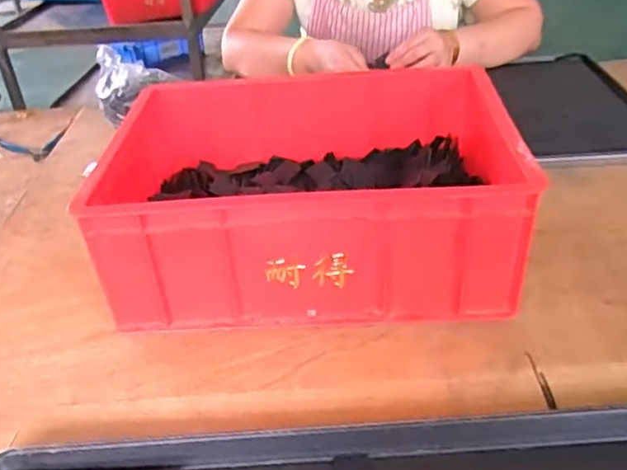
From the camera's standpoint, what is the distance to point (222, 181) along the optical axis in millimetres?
732

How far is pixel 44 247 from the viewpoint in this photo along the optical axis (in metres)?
0.75

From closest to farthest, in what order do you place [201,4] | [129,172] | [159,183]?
1. [129,172]
2. [159,183]
3. [201,4]

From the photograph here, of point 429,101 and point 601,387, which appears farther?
point 429,101

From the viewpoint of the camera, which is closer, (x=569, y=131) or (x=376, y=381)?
(x=376, y=381)

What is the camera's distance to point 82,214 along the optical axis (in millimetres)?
533

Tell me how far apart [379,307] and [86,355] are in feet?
0.93

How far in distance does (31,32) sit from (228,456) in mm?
2450

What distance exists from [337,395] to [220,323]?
14.2 cm

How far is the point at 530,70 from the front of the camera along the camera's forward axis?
110.8cm

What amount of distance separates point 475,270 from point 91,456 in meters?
0.35

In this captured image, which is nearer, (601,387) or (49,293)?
(601,387)

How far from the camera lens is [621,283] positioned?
632 millimetres

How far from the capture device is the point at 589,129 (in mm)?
961

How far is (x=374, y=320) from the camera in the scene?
0.60 m

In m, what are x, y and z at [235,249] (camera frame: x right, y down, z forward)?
(-0.069, 0.013, 0.558)

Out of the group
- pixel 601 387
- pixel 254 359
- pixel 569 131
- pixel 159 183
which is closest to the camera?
pixel 601 387

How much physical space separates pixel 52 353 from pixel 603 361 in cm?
50.6

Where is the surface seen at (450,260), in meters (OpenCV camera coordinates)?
(0.121, 0.023, 0.556)

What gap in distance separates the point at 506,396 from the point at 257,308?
0.768 ft

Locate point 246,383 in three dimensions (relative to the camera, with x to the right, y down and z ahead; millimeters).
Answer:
(-59, 131, 552)

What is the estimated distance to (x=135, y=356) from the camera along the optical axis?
58.7 cm

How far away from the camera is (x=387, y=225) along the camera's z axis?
543mm
